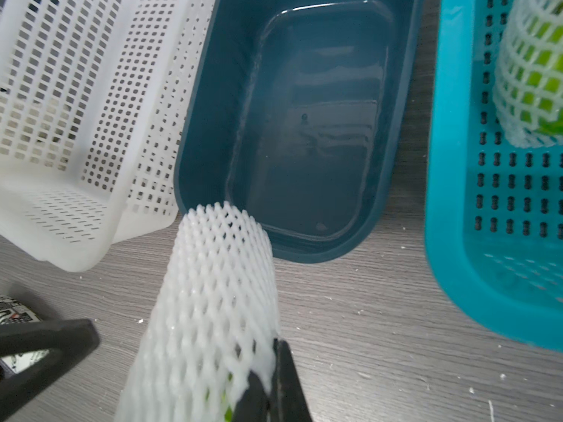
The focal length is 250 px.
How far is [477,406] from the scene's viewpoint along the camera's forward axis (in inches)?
6.98

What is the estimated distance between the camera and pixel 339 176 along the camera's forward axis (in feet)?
0.744

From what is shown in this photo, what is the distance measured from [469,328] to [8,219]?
1.237ft

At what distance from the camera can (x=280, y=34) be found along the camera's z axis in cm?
26.6

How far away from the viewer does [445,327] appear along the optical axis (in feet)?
0.621

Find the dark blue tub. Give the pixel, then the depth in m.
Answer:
(312, 137), 0.241 m

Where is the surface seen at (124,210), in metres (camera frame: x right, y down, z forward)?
(-0.113, 0.000, 0.179)

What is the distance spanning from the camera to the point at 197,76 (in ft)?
0.667

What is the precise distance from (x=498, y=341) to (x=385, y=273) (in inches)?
3.11

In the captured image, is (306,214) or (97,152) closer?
(306,214)

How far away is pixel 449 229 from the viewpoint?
0.106 meters

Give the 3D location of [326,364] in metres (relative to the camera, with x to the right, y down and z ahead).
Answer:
(0.037, 0.119, 0.214)

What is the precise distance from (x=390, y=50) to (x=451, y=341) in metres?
0.225

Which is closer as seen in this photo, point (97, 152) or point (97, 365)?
point (97, 365)

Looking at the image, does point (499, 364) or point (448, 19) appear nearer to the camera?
point (448, 19)

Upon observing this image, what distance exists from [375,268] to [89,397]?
0.360 m

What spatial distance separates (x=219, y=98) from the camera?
22.8 cm

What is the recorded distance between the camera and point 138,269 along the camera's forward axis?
30.1 centimetres
